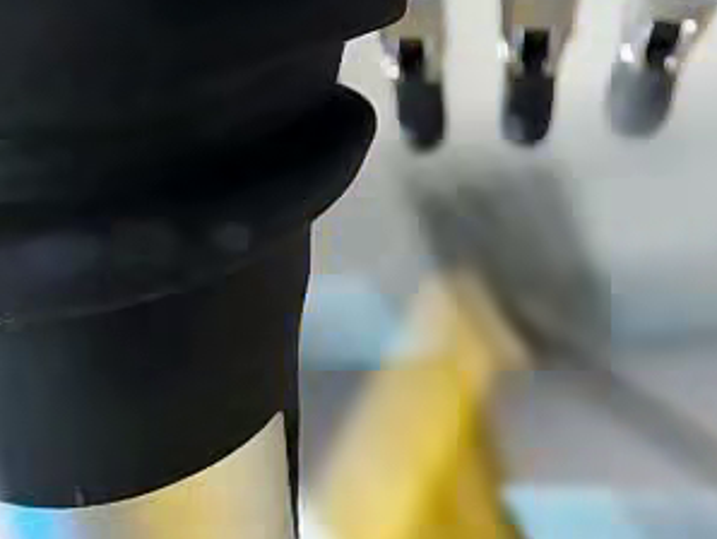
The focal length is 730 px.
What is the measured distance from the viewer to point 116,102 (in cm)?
7.8

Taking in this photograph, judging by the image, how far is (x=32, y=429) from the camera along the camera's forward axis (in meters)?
0.149

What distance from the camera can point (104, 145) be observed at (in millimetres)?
84

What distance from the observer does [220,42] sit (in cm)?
7.9

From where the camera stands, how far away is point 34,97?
0.249ft

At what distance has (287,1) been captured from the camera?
0.270ft

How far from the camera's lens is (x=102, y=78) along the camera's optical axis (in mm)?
76

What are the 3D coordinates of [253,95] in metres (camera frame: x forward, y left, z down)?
(0.093, 0.013, -0.022)

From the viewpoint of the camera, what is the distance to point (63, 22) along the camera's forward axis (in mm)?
73

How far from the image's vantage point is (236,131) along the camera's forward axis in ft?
0.343

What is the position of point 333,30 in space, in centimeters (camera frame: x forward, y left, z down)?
(9.0, 0.3, -3.0)
